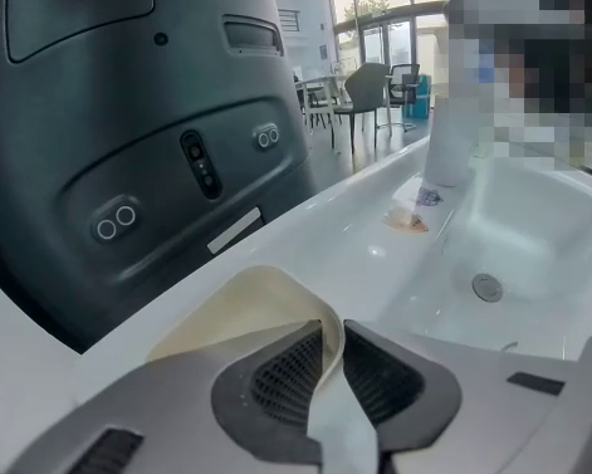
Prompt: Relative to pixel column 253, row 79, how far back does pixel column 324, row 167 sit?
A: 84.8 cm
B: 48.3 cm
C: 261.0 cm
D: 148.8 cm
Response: D: 148.8 cm

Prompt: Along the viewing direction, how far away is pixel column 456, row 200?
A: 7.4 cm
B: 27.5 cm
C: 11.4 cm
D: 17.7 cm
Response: D: 17.7 cm

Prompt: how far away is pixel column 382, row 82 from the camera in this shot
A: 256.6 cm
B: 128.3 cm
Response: B: 128.3 cm

